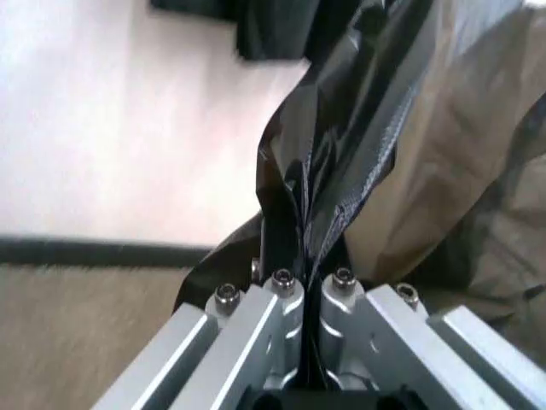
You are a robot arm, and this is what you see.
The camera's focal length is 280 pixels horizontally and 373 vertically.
Does the camera see point 153,272 at a greater distance than point 351,52?
Yes.
Please report the distance between the lens and point 32,103. Measure in inches. Tell me briefly.
It's about 12.0 in away.
Need depth of point 172,108 from the camera. Measure in inches. Tell me briefly.
The depth is 14.6 in.
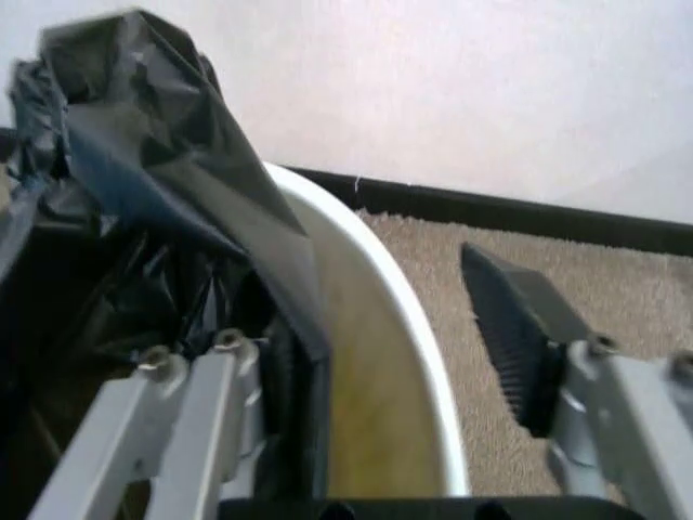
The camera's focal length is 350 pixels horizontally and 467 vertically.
Does the camera see point 500,51 at a greater distance than point 446,111?
No.
Please report the distance between the lens and point 304,168. Measure in inches. Tell me briefly.
It's about 20.2 in away.
Need depth of point 573,237 from the camera. Measure in inches. Tell me briefly.
The depth is 22.3 in.
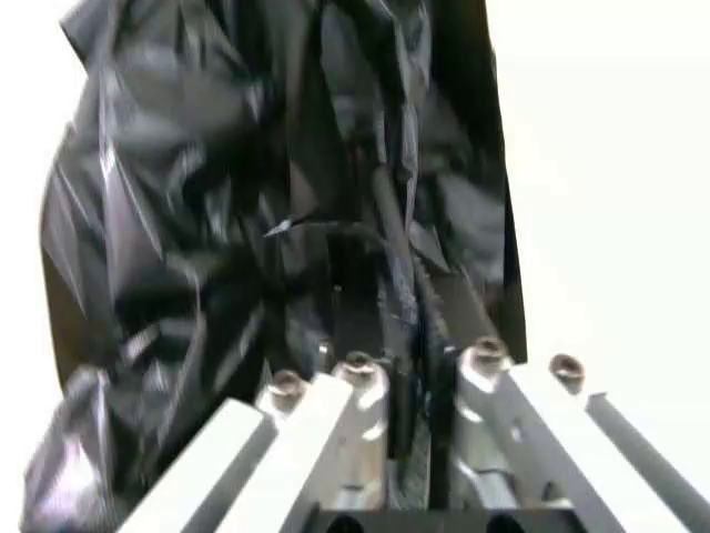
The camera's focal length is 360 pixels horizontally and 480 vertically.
Please report the distance between the lens and point 701,391. Measure in inches. Tell me briefly.
It's about 9.7 in away.
Need depth of point 565,87 from the camera. Measure in inches. Tell me briefly.
The depth is 8.5 in.
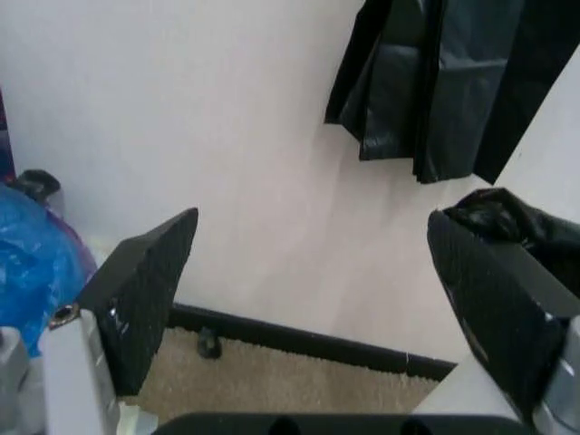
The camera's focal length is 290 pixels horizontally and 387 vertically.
Please report the distance between the lens and point 439,183. Measure in inches. Tell me briefly.
It's about 19.8 in away.
Need depth of point 481,319 from the camera. Measure in inches. Tell me briefly.
The depth is 3.7 in.
